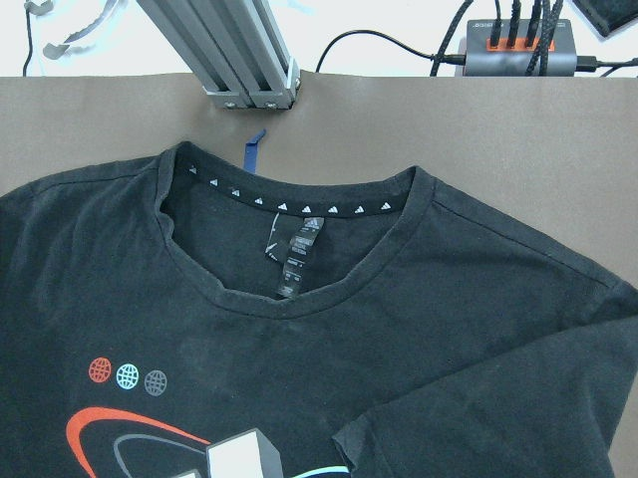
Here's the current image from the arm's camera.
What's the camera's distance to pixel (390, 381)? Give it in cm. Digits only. 30.3
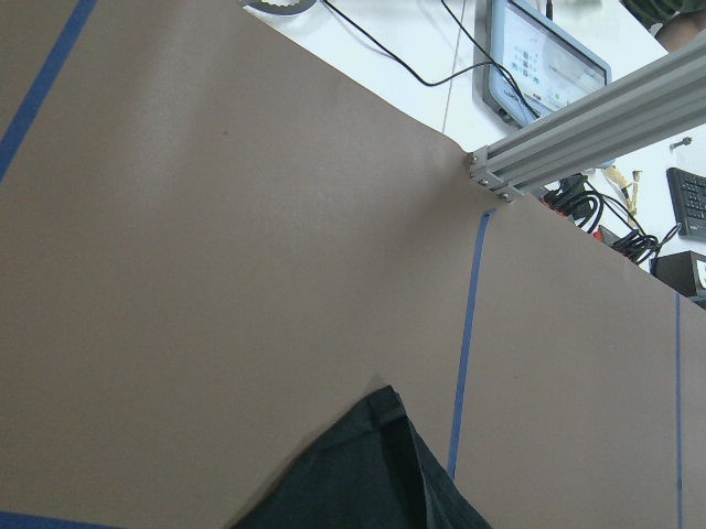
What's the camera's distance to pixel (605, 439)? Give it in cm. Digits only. 58.3
